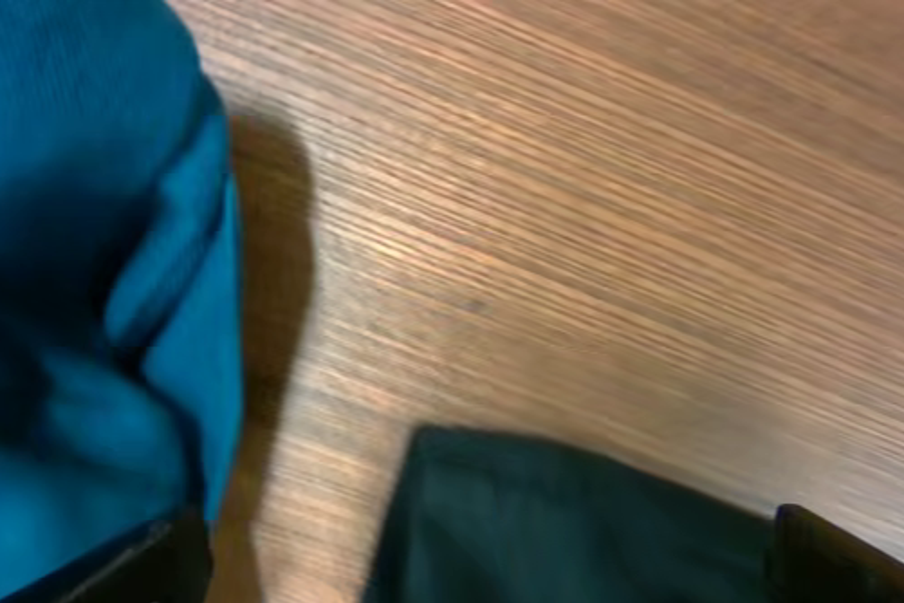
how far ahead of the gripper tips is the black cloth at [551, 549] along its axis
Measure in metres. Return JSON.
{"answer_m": 0.053}
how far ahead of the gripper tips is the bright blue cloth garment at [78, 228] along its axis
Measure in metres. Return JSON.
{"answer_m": 0.046}
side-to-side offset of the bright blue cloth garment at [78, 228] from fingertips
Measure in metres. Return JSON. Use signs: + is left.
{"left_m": 0.085}
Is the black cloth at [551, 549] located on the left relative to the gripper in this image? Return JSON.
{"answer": false}
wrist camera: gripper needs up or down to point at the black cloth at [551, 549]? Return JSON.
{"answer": "down"}
